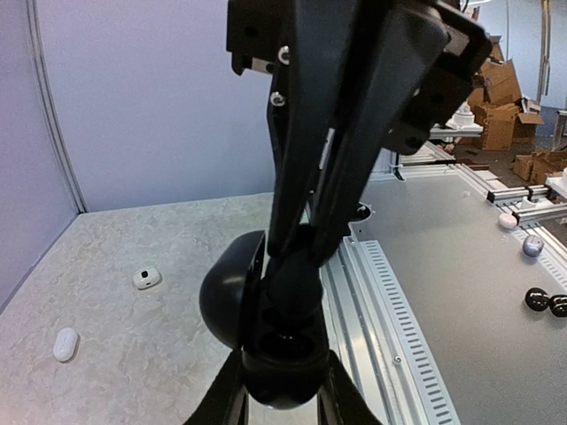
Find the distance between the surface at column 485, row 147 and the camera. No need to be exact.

3160 mm.

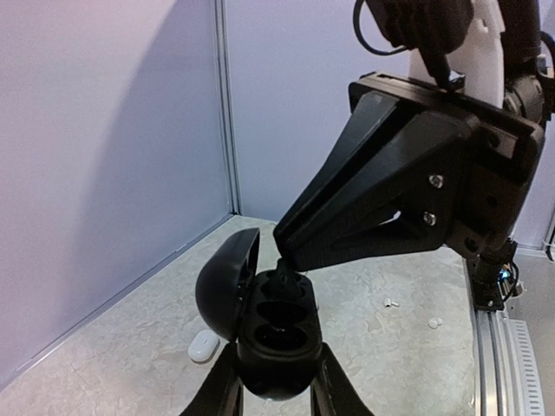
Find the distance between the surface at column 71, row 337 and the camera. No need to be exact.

454 mm.

